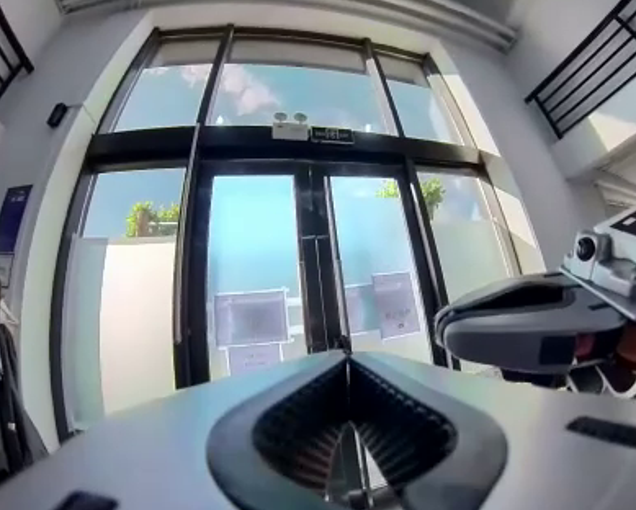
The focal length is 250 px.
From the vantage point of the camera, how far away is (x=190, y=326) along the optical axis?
140.9 cm

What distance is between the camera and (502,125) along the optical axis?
207.1 cm

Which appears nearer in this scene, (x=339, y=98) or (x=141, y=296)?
(x=141, y=296)

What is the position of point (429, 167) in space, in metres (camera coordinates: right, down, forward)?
(1.017, -0.807, 2.043)

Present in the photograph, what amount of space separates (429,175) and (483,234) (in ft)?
2.461

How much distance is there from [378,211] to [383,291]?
0.614m

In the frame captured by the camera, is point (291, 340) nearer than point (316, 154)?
Yes

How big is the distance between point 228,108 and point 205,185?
2.847 feet

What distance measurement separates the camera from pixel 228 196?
5.530 ft

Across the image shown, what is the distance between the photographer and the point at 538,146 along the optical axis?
2.106 meters

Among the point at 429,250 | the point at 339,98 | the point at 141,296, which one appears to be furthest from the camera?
the point at 339,98

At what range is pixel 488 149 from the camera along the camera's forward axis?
2.038 metres

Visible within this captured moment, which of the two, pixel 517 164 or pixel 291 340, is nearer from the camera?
pixel 291 340

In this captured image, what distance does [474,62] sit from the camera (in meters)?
2.395

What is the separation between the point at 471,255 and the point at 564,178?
188.3 centimetres

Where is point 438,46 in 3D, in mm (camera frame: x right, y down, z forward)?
(1542, -2765, 2378)

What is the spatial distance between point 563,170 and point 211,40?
15.348 feet

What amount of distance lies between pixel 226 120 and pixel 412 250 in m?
1.902

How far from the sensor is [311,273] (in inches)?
63.45

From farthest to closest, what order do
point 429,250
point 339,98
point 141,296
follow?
point 339,98
point 429,250
point 141,296

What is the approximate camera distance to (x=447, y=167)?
208.9 centimetres

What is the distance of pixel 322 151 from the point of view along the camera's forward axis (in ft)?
6.136

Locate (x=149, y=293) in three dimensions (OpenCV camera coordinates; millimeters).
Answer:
(-1077, 255, 1449)
